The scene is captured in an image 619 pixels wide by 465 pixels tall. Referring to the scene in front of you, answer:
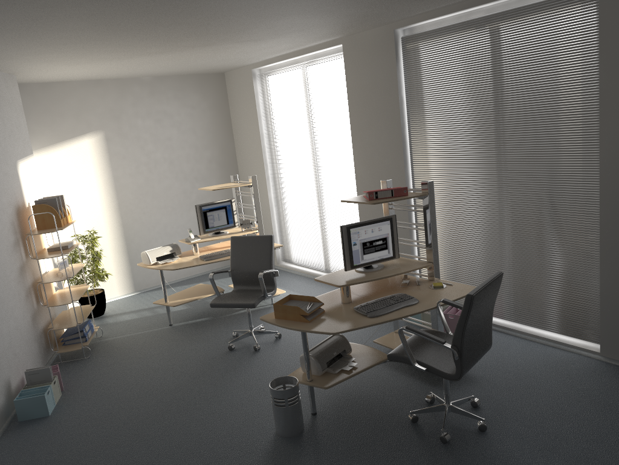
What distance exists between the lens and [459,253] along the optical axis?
5384 mm

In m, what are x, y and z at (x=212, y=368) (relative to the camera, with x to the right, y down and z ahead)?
(-0.91, 1.27, 5.02)

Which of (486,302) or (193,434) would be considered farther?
(193,434)

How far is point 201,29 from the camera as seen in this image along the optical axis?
4466mm

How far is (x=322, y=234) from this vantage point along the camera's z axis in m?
7.20

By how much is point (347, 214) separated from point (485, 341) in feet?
11.5

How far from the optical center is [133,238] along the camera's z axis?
7.64 m

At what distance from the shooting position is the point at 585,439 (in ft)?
11.1

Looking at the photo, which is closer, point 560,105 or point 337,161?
point 560,105

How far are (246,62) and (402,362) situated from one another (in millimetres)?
5024

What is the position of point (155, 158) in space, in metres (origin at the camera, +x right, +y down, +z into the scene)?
(-2.21, -1.06, 7.71)

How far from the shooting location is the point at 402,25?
525cm

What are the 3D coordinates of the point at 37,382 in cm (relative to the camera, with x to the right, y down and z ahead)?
(-239, 132, 470)

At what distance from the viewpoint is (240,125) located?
322 inches

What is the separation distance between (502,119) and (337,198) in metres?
2.53

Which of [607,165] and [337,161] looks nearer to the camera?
[607,165]

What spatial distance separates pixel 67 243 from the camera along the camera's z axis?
572 cm

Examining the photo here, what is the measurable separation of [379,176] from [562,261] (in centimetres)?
217

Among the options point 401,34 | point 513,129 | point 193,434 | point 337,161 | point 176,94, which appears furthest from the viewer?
point 176,94

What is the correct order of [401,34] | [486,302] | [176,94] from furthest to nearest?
[176,94] → [401,34] → [486,302]

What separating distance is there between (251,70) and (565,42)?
4.55 m

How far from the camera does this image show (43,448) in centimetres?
402

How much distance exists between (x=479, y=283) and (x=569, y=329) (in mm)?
939
